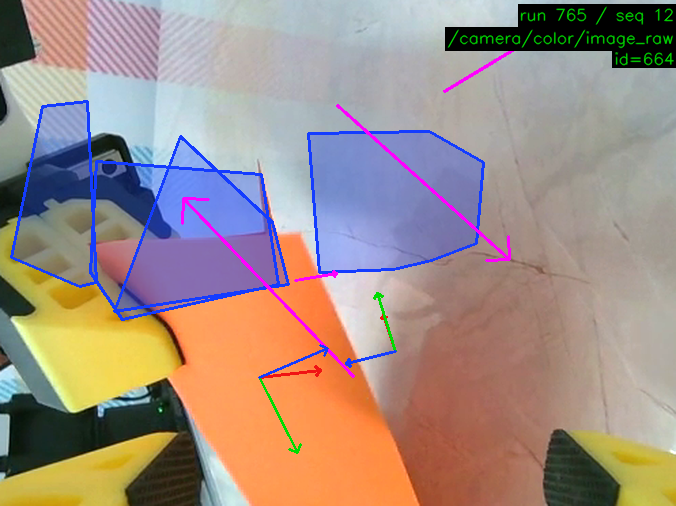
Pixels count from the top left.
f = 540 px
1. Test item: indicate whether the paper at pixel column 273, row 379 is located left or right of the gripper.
Left
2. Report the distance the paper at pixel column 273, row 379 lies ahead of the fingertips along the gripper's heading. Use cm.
2.5 cm
